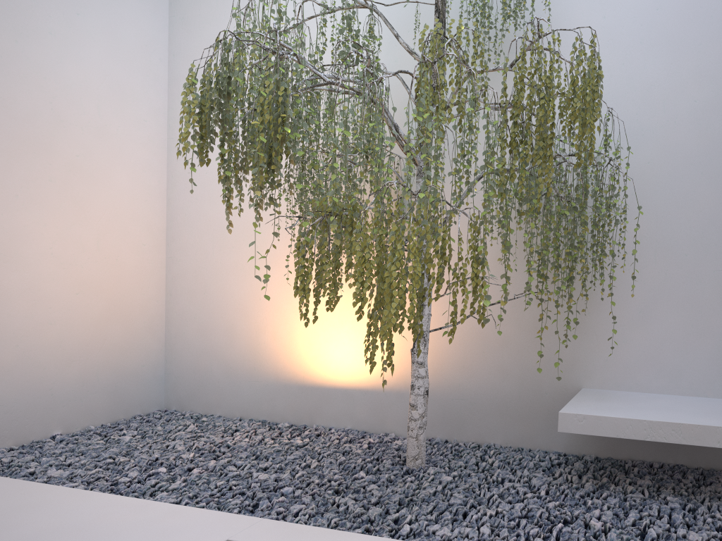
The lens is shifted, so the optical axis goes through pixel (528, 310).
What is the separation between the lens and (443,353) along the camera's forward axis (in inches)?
153

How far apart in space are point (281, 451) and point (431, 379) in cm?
99

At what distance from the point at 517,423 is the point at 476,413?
11.2 inches

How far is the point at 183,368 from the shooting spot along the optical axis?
175 inches

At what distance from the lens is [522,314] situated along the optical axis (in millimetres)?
3723

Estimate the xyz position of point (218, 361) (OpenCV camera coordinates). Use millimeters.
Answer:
(-2267, 371, 4353)

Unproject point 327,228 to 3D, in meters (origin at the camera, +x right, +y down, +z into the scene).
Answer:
(-0.84, -0.34, 2.48)

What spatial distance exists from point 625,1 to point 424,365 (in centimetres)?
240

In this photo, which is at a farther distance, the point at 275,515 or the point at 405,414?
the point at 405,414

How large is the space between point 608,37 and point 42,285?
370cm

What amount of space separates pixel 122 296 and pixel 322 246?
2561mm

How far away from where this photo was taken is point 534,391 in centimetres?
372

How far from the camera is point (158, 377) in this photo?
4448 mm

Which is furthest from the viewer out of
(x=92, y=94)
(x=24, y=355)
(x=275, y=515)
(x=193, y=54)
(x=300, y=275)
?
(x=193, y=54)

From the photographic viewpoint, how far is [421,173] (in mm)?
3211

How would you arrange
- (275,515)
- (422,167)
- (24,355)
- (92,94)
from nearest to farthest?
(275,515)
(422,167)
(24,355)
(92,94)

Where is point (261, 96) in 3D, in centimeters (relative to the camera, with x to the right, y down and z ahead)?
(-107, -85, 235)

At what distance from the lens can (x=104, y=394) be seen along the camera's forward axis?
404 cm

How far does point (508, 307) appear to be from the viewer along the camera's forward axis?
12.3ft

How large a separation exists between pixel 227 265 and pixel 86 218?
0.87 metres

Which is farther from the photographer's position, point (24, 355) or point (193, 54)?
point (193, 54)

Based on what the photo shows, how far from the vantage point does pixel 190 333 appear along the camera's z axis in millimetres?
4409

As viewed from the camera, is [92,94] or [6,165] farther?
[92,94]
